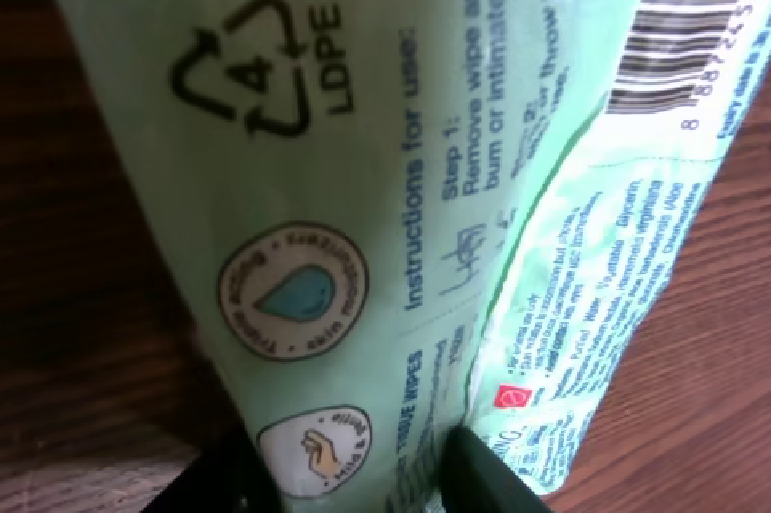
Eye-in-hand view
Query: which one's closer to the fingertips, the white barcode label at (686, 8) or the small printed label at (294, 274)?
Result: the small printed label
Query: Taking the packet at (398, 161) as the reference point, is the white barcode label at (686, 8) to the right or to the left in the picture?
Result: right
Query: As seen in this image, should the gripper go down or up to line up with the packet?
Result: up
